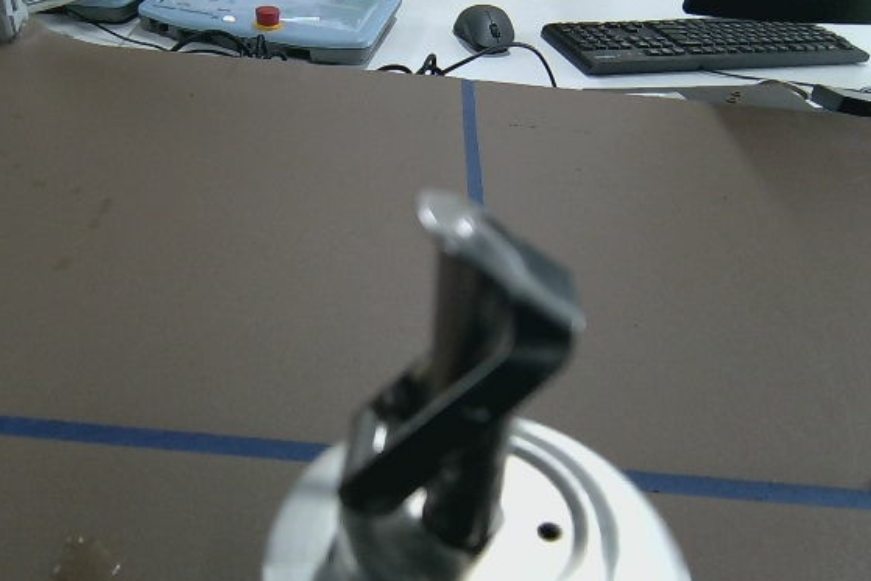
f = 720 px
Operator: Width of the mouse at (485,27) please.
Robot: approx. 70 millimetres
